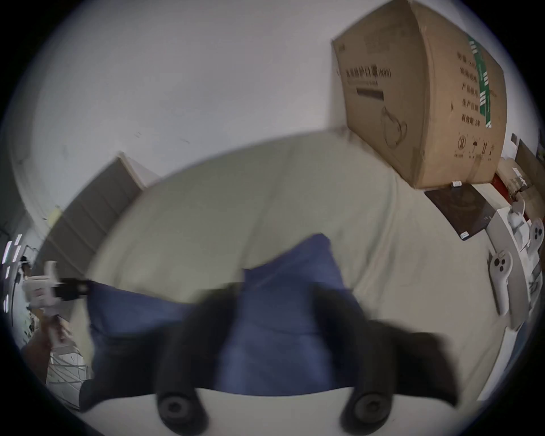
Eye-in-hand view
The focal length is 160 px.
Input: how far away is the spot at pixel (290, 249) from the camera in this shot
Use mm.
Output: 273 millimetres.
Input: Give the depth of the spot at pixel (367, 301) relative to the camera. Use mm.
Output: 184 millimetres.
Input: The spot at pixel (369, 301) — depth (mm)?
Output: 183 millimetres.
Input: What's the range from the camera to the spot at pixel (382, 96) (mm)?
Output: 308 millimetres.
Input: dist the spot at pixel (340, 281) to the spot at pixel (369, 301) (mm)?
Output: 55 millimetres.
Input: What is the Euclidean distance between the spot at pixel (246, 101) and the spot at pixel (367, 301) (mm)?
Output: 905 millimetres.
